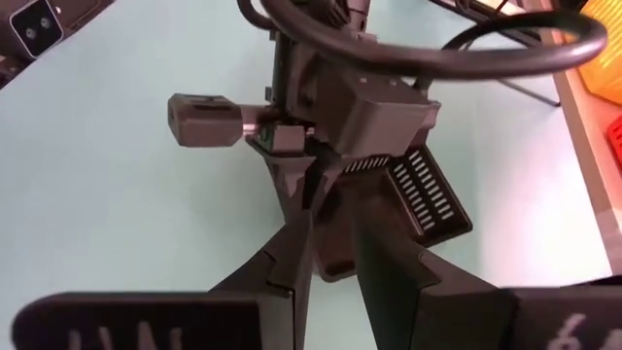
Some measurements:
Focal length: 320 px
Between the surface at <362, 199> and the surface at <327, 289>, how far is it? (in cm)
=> 9.9
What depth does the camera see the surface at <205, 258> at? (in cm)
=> 25.6
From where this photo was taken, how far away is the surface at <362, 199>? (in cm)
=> 32.5
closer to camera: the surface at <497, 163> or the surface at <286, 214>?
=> surface at <286, 214>
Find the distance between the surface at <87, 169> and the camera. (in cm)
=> 26.2
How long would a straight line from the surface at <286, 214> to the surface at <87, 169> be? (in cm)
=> 17.2
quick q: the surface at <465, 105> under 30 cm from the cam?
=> Nope
